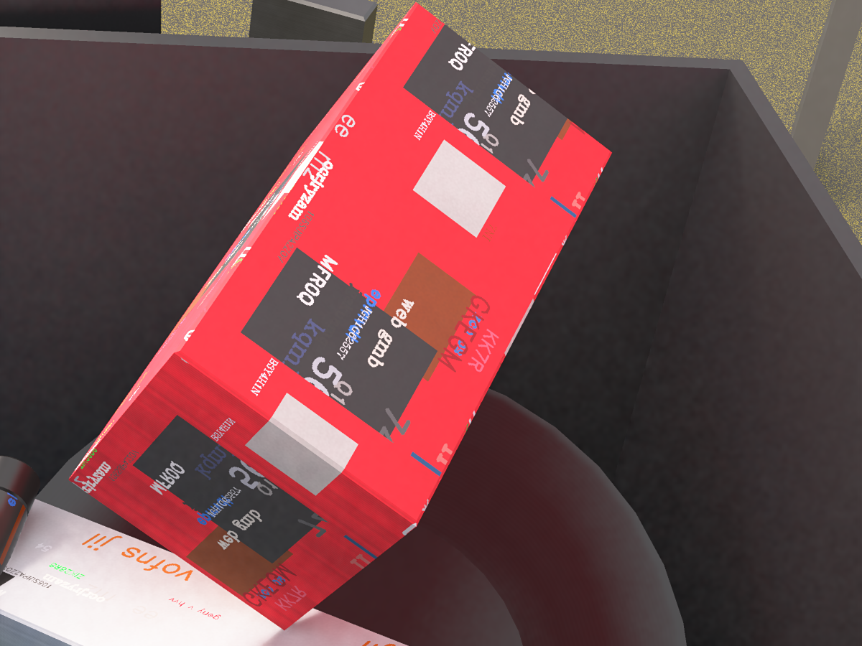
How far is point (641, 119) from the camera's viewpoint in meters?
0.589

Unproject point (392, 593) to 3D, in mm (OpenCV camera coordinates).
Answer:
(-11, 81, 553)

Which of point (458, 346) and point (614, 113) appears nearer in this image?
point (458, 346)

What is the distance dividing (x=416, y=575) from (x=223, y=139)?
0.473ft

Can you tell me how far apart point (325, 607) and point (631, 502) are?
15.7 cm

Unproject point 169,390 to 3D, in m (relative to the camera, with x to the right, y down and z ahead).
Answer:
(-0.057, 0.015, 0.407)

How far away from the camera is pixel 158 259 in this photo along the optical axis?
0.586 m

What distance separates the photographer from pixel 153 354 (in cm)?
60.9

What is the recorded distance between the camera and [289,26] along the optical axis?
2435 mm

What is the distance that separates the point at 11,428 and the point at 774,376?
25.1cm

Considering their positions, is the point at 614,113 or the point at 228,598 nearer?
the point at 228,598

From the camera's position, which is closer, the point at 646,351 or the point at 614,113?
the point at 614,113

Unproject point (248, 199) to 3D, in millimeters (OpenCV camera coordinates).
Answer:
(-57, -38, 579)

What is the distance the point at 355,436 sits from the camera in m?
0.408

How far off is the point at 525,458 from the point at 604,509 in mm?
29

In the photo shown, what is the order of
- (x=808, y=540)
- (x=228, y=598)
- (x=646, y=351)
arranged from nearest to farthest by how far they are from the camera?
1. (x=228, y=598)
2. (x=808, y=540)
3. (x=646, y=351)

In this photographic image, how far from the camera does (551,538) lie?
55.2 centimetres

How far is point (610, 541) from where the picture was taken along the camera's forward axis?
1.793 ft

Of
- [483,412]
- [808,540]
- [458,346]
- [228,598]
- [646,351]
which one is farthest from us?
[646,351]

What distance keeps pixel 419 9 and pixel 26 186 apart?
0.150 meters

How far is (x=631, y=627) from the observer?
53.5 centimetres

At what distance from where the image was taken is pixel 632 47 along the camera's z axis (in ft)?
10.344

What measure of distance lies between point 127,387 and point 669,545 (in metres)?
0.190
